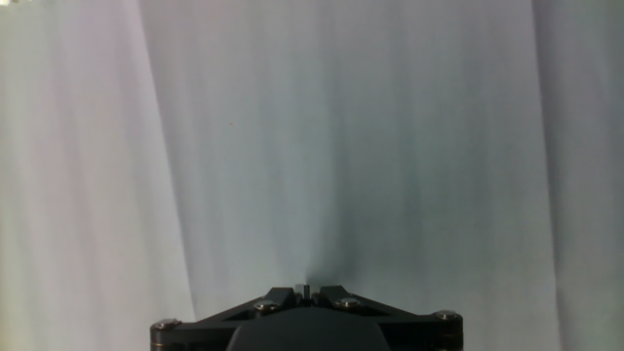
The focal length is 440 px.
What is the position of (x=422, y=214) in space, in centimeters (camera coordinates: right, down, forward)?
(6.4, 2.6, 26.2)

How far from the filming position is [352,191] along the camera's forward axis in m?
0.26

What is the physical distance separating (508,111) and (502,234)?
0.07 meters

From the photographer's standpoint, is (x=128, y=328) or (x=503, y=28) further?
(x=128, y=328)

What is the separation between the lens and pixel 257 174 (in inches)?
10.37

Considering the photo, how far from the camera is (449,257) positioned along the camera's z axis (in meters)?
0.26

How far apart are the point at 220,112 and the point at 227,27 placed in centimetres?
4.9

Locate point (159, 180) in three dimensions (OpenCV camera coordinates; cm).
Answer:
(-9.4, 0.6, 26.6)

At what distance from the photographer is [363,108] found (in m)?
0.26

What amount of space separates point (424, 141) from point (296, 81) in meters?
0.08

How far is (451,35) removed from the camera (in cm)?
25.1

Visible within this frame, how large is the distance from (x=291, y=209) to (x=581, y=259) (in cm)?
17.4

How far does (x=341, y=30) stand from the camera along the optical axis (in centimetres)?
25.3

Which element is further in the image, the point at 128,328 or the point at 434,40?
the point at 128,328

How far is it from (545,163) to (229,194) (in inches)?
7.33

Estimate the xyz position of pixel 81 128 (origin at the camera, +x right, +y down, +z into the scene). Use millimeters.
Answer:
(-139, -26, 264)

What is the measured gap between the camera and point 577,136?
10.03 inches

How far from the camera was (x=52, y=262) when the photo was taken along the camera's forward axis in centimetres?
27.3

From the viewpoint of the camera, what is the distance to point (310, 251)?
10.51 inches

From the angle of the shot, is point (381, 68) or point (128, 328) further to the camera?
point (128, 328)

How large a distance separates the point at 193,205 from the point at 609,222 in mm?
246
